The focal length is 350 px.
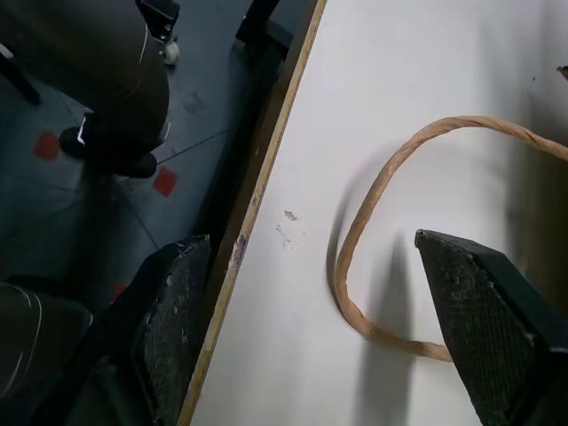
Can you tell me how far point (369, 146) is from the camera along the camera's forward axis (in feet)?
0.383

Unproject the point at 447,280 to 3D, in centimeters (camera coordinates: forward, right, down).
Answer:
(8.7, 4.2, 1.7)

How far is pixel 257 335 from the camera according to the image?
9.1 cm

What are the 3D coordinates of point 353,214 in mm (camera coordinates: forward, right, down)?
(111, 23, 0)

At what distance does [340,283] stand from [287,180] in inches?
1.33

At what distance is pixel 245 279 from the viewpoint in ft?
0.304

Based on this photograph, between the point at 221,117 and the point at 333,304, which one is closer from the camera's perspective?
the point at 333,304

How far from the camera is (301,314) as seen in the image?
0.098m

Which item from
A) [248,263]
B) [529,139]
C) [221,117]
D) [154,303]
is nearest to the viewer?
[154,303]

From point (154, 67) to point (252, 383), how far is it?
32.1cm

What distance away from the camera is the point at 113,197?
721 mm

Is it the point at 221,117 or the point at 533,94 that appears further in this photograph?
the point at 221,117

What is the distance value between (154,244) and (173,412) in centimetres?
70.9

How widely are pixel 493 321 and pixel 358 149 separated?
0.213 ft

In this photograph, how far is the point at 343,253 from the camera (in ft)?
0.342

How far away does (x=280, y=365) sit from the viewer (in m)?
0.092

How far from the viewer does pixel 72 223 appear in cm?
68.6

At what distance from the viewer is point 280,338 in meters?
0.094

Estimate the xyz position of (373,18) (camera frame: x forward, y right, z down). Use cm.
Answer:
(12.8, 3.5, -7.2)

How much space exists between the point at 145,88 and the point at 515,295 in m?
0.340

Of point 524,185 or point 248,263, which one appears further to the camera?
point 524,185

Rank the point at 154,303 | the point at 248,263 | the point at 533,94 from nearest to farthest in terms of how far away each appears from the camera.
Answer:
the point at 154,303 < the point at 248,263 < the point at 533,94

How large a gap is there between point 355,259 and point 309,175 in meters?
0.030
